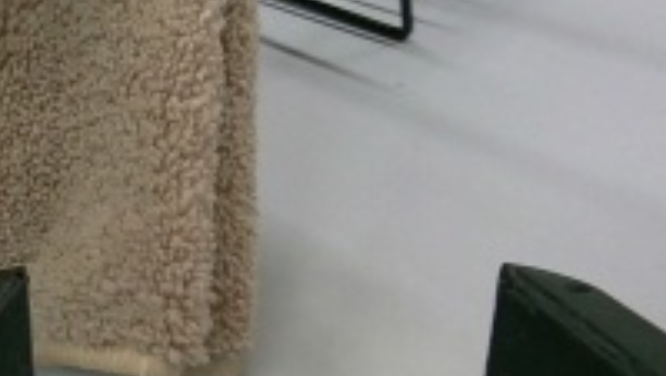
1. Find the distance between pixel <114, 211> and the camera.
16.9 centimeters
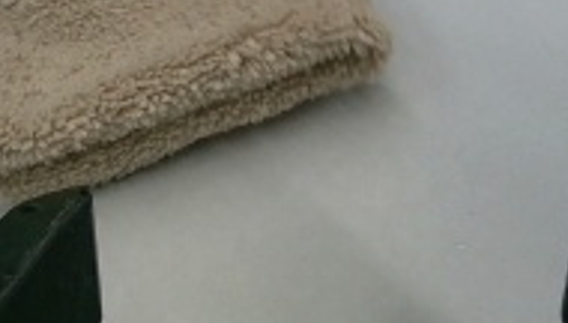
2. Find the distance between pixel <551, 16> and the camera.
20.0 centimeters
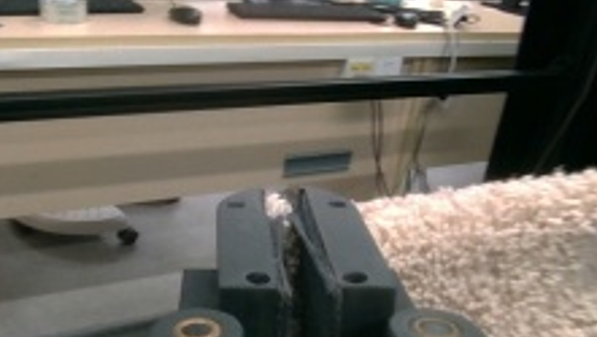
3. Find the distance between pixel <244, 300> and the camera.
7.9 centimeters
